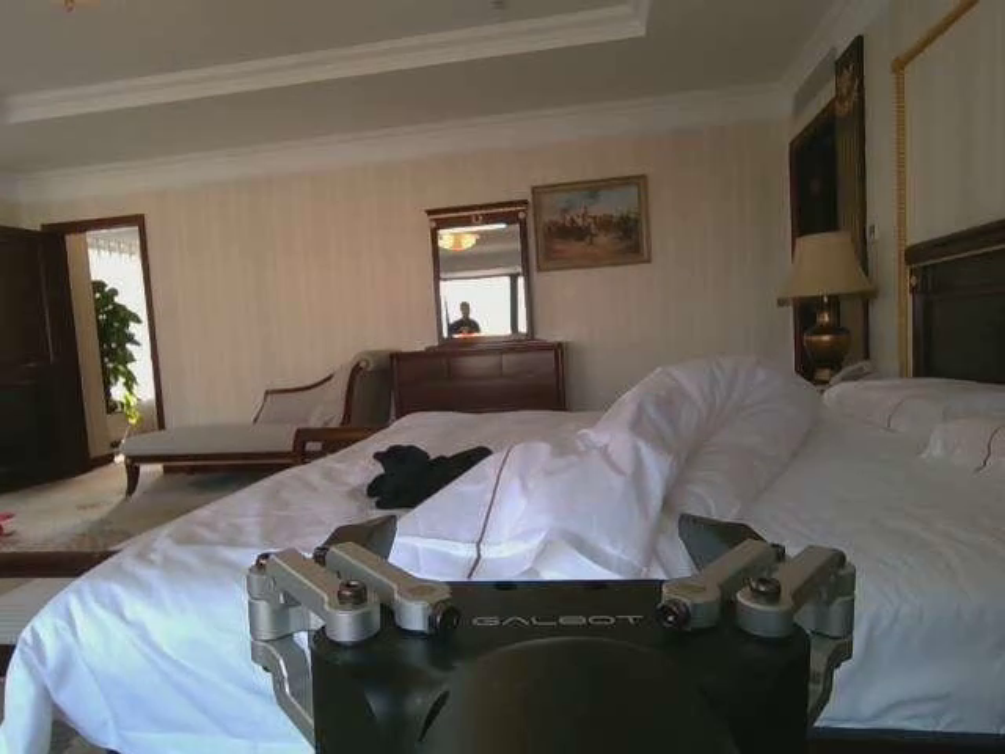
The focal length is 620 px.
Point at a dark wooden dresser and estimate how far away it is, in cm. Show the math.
Location: (473, 377)
Edges: (393, 381), (563, 374)
Apparent span = sqrt((563 - 393)^2 + (381 - 374)^2) = 170 px
True span ≈ 112.7 cm
Distance from the camera = focal length * true span / apparent span = 620 * 112.7 / 170 = 411.0 cm
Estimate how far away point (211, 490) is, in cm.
417.2
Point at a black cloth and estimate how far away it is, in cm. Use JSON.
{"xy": [413, 478], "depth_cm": 119.2}
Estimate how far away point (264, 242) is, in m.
4.68
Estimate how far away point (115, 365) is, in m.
5.67
